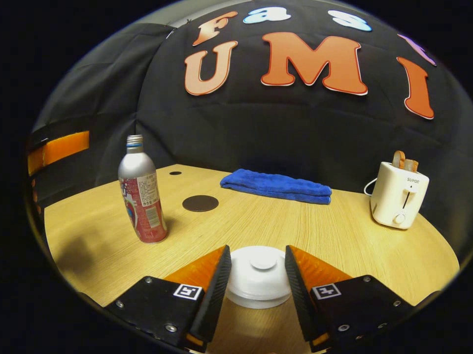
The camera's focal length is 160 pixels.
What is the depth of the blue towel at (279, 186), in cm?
55.5
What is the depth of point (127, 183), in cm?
17.5
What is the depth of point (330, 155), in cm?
52.3
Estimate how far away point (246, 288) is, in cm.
11.0
